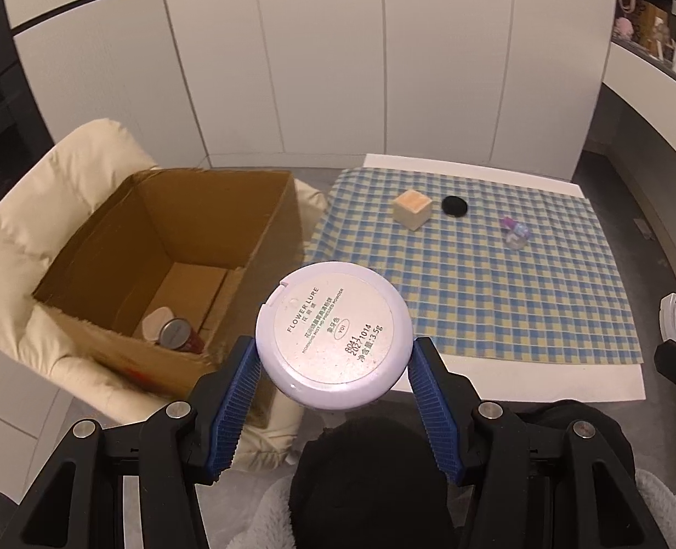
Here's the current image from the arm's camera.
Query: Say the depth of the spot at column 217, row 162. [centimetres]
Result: 166.0
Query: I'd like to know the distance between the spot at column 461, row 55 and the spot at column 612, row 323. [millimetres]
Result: 1094
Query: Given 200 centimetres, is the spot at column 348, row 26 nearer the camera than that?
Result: yes
